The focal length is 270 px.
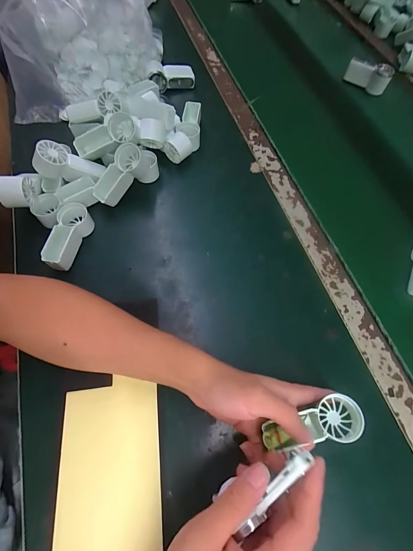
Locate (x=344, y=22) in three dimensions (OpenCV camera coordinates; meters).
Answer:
(0.395, -0.723, 0.752)

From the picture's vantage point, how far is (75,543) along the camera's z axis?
272mm

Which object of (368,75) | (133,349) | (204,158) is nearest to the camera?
(133,349)

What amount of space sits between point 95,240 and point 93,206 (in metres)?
0.06

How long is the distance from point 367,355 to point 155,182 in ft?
1.33

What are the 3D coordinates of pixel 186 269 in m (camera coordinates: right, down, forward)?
(-0.028, -0.009, 0.379)

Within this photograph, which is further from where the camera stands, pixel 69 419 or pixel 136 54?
pixel 136 54

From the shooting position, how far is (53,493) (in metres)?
0.29

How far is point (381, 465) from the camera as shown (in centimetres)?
28.6

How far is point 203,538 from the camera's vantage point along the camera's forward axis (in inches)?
7.30

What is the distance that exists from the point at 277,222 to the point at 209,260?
0.12 m

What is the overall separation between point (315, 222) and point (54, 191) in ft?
1.30

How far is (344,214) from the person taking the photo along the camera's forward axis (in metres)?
1.10

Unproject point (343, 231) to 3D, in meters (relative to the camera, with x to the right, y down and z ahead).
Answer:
(0.588, -0.187, 1.132)

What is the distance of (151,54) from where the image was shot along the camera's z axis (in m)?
0.52

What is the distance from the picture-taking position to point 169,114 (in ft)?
1.46

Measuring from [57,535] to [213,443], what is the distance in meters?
0.17

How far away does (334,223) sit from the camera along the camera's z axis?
1149mm

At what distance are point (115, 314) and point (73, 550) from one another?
0.758 ft

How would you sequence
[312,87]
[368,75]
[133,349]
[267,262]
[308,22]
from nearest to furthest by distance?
[133,349]
[267,262]
[368,75]
[308,22]
[312,87]

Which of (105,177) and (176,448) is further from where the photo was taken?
(105,177)

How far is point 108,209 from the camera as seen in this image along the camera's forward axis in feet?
1.38
